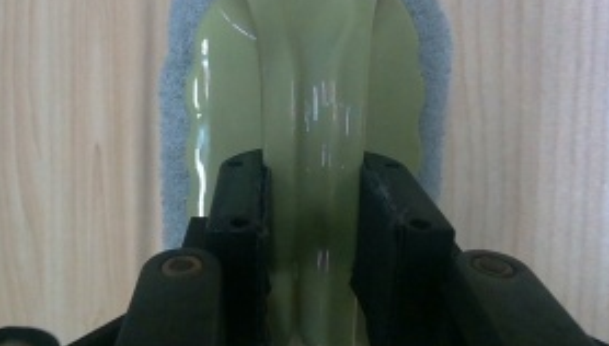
Question: Now find how far the surface at (79,143) is from the surface at (150,296). I need it in m. Leave out the unit.
Answer: 0.226

Question: Now find how far the surface at (281,141) is from the surface at (412,160). I need it in m. Leave out the unit.
Answer: 0.042

Question: Now find how far the surface at (97,206) is from the surface at (605,95). I need it in m. Leave out the unit.
Answer: 0.239

Question: i need the depth for the surface at (97,206)
I need it in m. Leave out the unit.
Answer: 0.258

Question: How do the surface at (605,95) and the surface at (79,143) compare, which is closer to the camera?
Answer: surface at (605,95)

Question: Need depth of the surface at (281,141) from the camera. I need it in m. Leave out the unit.
Answer: 0.098

Question: I'm trying to figure out how much farther back the surface at (412,160) is than the surface at (150,296). Any idea in m? Leave out the unit.
Answer: 0.060

Question: Find the distance between the surface at (226,31) and the camera. I need it in m. Leave out the unit.
Answer: 0.107

